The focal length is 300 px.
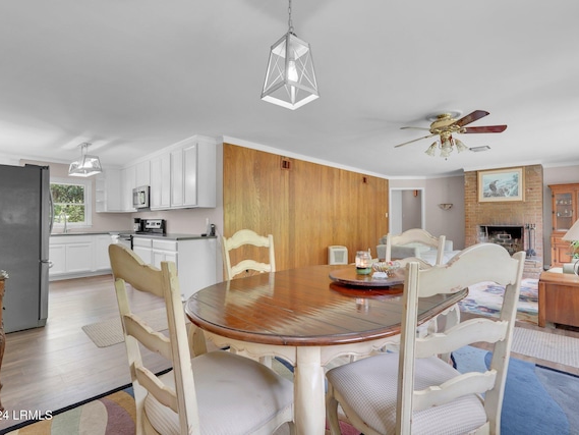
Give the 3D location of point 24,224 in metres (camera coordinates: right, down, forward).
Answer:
(-2.71, 0.07, 3.16)

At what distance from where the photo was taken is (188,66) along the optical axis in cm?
234

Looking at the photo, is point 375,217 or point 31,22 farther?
point 375,217

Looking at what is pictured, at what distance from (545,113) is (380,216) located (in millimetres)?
4550

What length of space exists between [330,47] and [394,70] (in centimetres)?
64

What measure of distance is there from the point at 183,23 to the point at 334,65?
3.59 ft

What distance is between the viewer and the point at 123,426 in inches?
65.2

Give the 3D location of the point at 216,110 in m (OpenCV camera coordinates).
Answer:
(-0.78, -1.15, 3.26)

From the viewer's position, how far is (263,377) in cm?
116

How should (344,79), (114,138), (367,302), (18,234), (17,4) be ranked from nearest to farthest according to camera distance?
1. (367,302)
2. (17,4)
3. (344,79)
4. (18,234)
5. (114,138)

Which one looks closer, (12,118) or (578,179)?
(12,118)

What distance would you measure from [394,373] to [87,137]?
4793 mm

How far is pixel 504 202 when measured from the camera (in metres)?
6.26

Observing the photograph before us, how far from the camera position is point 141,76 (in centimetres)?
251

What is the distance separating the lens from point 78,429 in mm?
1638

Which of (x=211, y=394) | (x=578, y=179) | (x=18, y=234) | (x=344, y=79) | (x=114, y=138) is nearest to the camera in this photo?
(x=211, y=394)

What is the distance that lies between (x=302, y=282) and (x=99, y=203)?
6325 mm

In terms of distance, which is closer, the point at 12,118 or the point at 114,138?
the point at 12,118

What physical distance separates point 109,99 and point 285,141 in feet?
7.46

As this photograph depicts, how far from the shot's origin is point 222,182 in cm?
421

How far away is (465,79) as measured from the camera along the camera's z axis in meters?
2.51

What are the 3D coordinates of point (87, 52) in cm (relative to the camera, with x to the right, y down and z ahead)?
(-143, -116, 216)

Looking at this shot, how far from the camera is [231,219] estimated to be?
4281 mm
